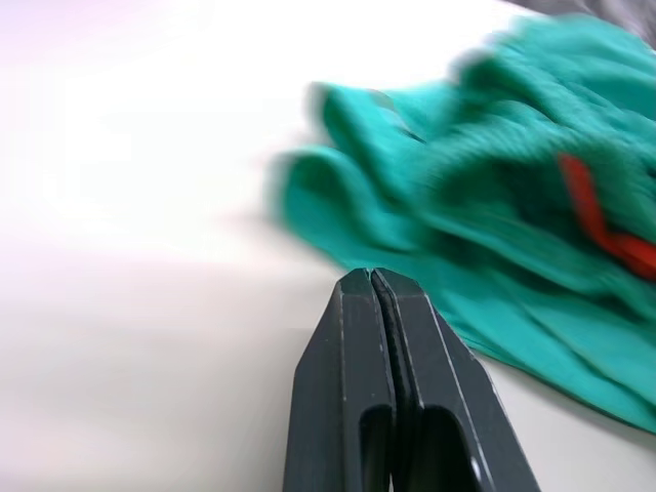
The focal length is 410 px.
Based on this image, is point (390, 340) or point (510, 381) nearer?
point (390, 340)

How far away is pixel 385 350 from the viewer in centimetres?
6.4

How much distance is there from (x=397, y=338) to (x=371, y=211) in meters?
0.06

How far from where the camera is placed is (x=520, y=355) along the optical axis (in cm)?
10.9

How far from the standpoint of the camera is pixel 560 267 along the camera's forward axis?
0.12 m

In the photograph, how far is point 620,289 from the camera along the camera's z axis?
0.388 feet

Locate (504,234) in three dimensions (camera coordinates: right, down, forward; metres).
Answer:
(0.053, -0.003, 0.120)

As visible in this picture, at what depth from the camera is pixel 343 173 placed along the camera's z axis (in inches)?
4.59

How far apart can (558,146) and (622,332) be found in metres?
0.06

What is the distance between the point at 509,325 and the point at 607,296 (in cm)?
3.6

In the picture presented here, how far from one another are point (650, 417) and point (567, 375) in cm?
2.2

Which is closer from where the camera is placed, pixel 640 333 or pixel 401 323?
pixel 401 323

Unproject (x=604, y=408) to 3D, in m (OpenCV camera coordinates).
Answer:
(0.072, 0.043, 0.103)

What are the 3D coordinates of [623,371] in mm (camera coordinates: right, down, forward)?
(80, 34, 108)

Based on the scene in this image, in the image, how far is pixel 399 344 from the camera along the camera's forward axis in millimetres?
65

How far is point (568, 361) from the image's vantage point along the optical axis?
110 millimetres

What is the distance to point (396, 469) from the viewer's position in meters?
0.06

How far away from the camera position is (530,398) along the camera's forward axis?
0.11 meters

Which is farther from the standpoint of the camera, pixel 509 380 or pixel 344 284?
pixel 509 380

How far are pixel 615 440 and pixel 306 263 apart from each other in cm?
9.3

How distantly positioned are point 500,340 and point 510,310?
0.01 metres
